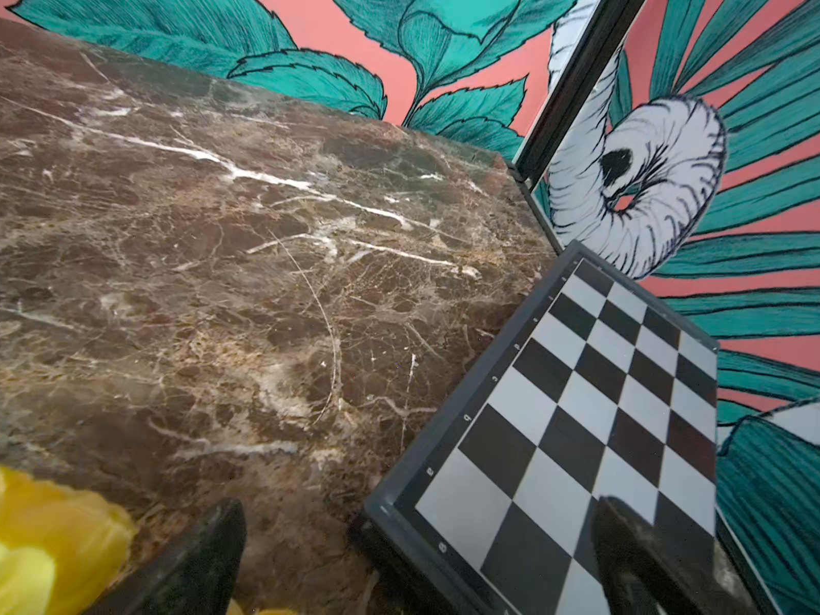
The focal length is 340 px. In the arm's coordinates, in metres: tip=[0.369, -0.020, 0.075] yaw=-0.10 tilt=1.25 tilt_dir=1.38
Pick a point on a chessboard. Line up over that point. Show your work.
Chessboard: pixel (593, 399)
Where the gripper would land: (395, 537)
Error right in the picture ≈ 0.102 m
Error up in the picture ≈ 0.067 m
Picture right, in the arm's axes = (cos(yaw), sin(yaw)) = (cos(-0.10), sin(-0.10)) = (0.995, -0.100)
Picture up, in the arm's axes = (-sin(yaw), cos(yaw)) = (0.100, 0.995)
Move = error right · picture right + error up · picture up = 0.102 · (0.995, -0.100) + 0.067 · (0.100, 0.995) = (0.108, 0.056) m
Target = tip + move = (0.369, -0.020) + (0.108, 0.056) = (0.477, 0.036) m
Distance to move = √(0.108² + 0.056²) = 0.122 m
Already lined up (within 0.02 m)? 0.122 ≥ 0.02, so no
